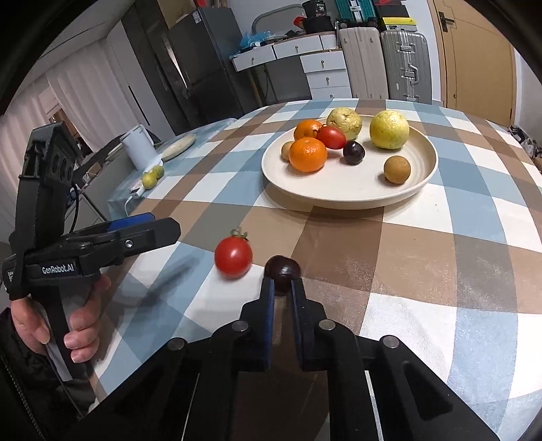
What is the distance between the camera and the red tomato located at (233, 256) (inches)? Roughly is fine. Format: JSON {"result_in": 6}
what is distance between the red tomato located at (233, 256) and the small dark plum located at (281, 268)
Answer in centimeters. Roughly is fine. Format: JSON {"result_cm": 4}
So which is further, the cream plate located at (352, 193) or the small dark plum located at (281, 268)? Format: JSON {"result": "cream plate"}
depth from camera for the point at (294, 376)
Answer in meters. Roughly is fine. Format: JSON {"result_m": 0.10}
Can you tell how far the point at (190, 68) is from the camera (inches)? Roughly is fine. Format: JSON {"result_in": 59}
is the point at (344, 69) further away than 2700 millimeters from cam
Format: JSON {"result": false}
